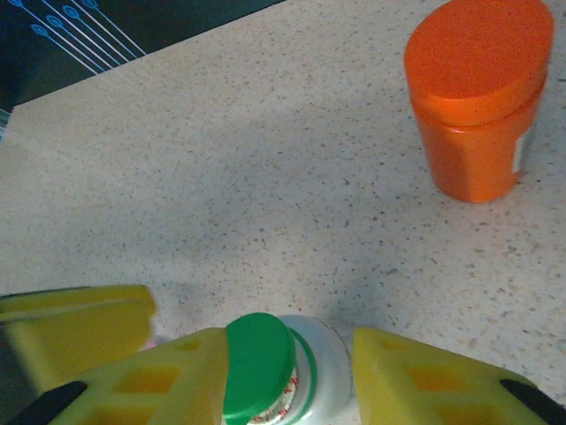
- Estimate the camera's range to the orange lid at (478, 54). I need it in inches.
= 5.0
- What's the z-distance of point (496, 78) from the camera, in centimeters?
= 12.2
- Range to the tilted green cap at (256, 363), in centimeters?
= 12.4
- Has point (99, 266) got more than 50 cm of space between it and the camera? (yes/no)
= no
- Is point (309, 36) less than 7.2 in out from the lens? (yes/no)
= no
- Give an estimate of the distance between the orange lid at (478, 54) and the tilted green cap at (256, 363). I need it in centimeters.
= 13.9
